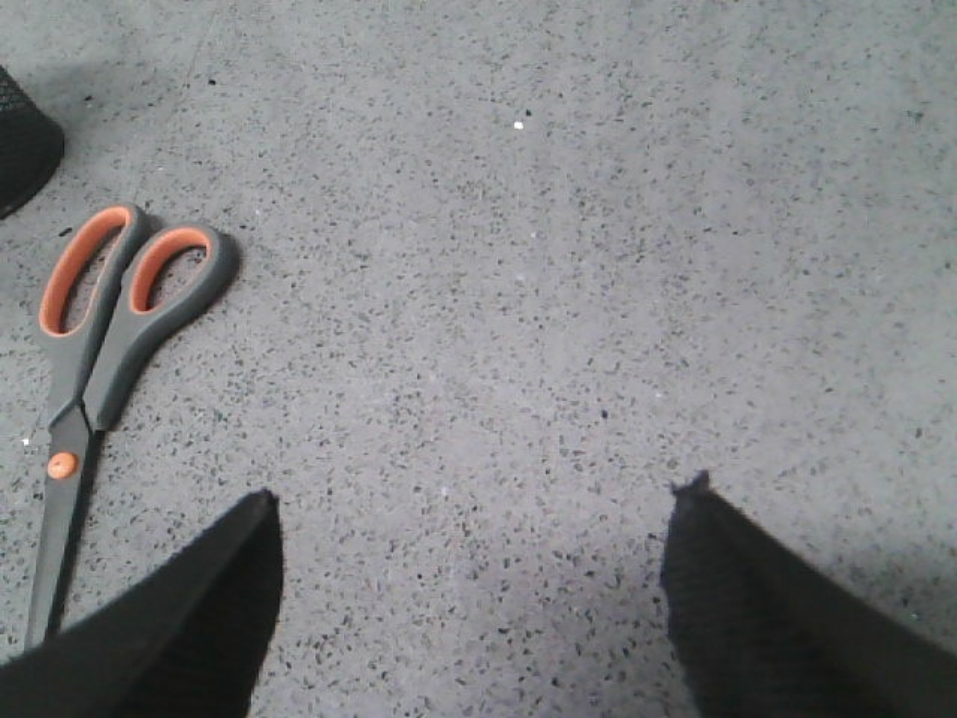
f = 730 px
<question>Would the gripper have to move left or right to meet the scissors near 97,358?</question>
<answer>The lateral correction needed for the scissors near 97,358 is to the left.</answer>
<question>Looking at this photo, what's the depth of the scissors near 97,358? (in centimeters)</question>
<answer>The photo places the scissors near 97,358 at a depth of 28.7 centimetres.</answer>
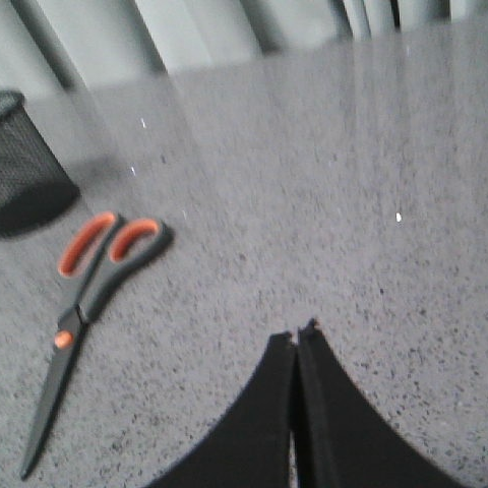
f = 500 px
<question>Would the gripper have to move left or right to meet the scissors near 96,261?</question>
<answer>The lateral correction needed for the scissors near 96,261 is to the left.</answer>
<question>Looking at this photo, what's the depth of the scissors near 96,261? (in centimeters)</question>
<answer>The photo places the scissors near 96,261 at a depth of 35.4 centimetres.</answer>
